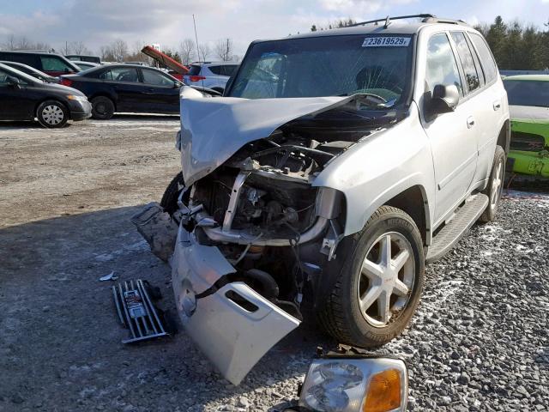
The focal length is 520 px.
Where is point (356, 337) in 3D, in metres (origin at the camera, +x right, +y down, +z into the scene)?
(0.46, 0.75, 2.95)

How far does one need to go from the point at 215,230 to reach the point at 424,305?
5.61 feet

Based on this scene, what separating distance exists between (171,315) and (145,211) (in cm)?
122

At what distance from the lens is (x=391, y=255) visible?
128 inches

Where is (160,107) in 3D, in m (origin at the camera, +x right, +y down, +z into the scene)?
(-3.26, -2.81, 14.90)

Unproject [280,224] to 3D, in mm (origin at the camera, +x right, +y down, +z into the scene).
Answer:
(36, 103, 2916)

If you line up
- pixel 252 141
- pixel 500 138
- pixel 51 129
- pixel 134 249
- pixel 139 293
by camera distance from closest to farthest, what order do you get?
pixel 252 141, pixel 139 293, pixel 134 249, pixel 500 138, pixel 51 129

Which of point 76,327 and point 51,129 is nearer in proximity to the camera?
point 76,327

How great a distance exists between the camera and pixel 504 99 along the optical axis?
5.57 metres

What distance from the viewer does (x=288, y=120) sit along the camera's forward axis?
120 inches

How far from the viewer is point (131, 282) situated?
4.00m

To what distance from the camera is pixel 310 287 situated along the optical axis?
2842 millimetres

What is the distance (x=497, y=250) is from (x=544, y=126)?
2886mm

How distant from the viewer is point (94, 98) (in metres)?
14.3

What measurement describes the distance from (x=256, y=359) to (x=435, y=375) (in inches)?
42.8

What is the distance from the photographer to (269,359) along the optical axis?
10.2 ft

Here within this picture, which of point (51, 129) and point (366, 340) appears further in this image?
point (51, 129)

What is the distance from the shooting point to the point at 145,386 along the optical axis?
2816mm

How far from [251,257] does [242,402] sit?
2.54ft

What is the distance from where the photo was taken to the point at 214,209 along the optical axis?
333 cm

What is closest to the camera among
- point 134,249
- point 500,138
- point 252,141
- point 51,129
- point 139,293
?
point 252,141

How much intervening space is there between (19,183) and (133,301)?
14.6 ft

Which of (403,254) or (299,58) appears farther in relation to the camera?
(299,58)
